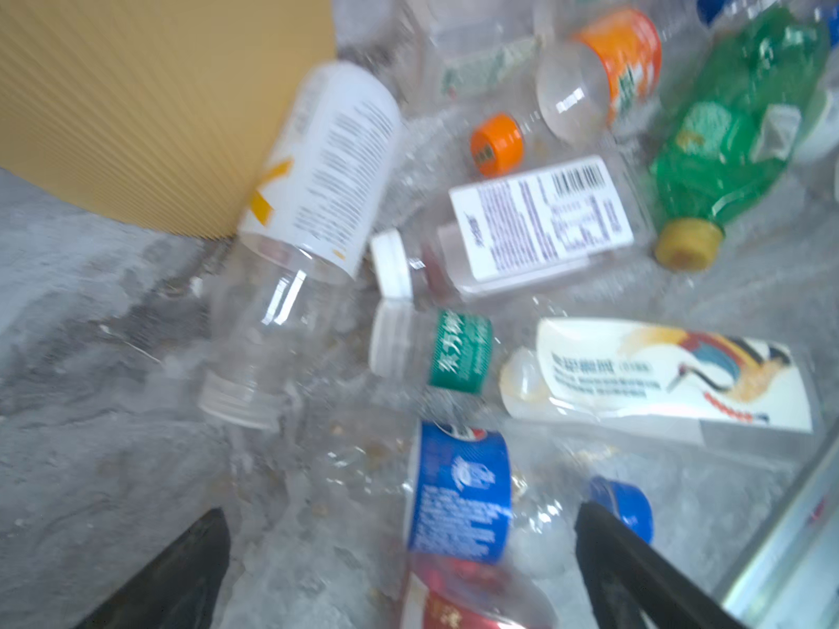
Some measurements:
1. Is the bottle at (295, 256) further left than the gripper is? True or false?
true
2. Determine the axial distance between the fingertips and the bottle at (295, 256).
106 millimetres
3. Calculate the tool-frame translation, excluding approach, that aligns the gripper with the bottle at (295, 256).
left: 54 millimetres / up: 36 millimetres
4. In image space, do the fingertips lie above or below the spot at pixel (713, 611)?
above
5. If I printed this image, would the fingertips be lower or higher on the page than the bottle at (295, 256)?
lower
